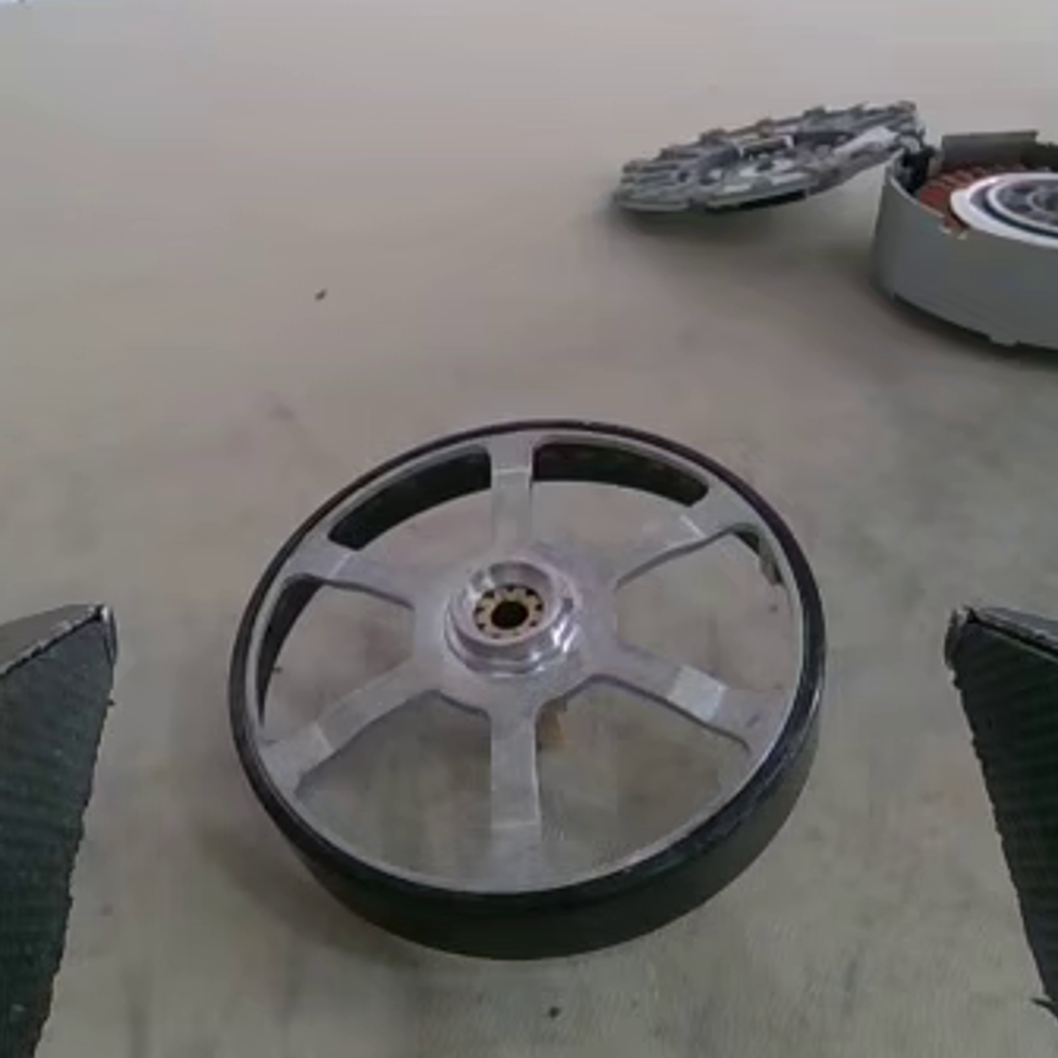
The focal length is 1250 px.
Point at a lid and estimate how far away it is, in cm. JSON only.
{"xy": [735, 177], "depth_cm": 38.0}
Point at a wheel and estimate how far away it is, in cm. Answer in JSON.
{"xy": [517, 618], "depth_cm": 18.0}
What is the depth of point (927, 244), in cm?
30.9
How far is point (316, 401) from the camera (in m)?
0.293
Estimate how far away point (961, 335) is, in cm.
31.7
